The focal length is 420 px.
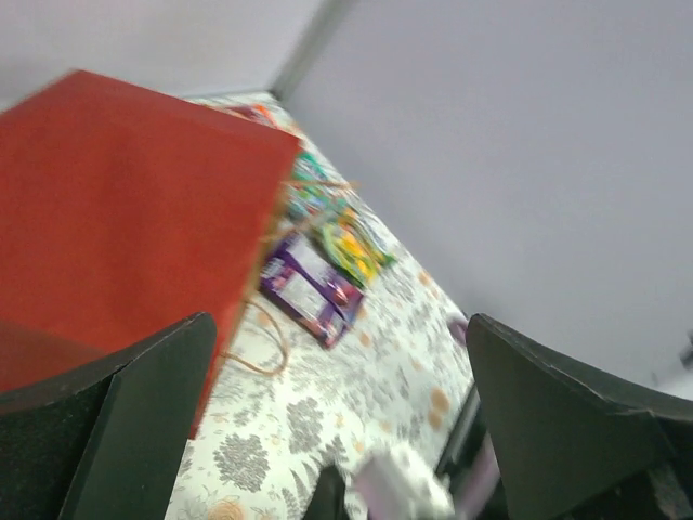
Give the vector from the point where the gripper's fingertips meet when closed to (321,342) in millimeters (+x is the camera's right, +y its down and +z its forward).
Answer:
(-37, 91, 452)

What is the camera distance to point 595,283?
797 mm

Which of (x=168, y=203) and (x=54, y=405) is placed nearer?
(x=54, y=405)

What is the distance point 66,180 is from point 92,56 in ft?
0.913

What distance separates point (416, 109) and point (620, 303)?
54.0 centimetres

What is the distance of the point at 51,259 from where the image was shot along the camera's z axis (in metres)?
0.315

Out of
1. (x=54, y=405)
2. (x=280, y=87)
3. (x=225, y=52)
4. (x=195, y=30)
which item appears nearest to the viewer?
(x=54, y=405)

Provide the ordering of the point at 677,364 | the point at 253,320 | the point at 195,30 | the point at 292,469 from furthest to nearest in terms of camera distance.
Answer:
the point at 677,364 → the point at 195,30 → the point at 253,320 → the point at 292,469

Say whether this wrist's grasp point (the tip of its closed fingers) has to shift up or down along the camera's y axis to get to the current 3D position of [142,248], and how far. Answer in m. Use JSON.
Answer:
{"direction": "up", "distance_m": 0.032}

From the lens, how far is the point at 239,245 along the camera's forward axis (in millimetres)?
351

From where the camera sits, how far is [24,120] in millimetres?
368

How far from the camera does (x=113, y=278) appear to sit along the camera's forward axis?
0.312 m

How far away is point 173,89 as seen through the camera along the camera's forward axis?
27.55 inches

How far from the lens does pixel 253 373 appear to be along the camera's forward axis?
1.678ft

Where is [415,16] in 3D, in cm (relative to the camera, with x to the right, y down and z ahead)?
(12.1, -45.8, 76.7)

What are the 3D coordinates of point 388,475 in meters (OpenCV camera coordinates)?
(0.022, 0.117, 0.234)

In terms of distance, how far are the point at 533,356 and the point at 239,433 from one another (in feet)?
1.405

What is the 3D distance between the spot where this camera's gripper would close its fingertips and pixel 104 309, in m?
0.226

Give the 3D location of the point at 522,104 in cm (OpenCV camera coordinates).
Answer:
(30.7, -28.6, 74.1)

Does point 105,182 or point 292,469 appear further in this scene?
point 292,469

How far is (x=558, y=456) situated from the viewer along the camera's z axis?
86 millimetres

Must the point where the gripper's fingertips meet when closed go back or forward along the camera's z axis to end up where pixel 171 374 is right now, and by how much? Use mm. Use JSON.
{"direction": "back", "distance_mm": 37}

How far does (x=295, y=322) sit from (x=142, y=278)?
0.978 ft

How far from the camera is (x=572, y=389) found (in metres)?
0.081

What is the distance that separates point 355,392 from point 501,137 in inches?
20.96

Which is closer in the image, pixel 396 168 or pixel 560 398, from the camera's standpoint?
pixel 560 398

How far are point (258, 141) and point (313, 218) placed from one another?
0.282 meters
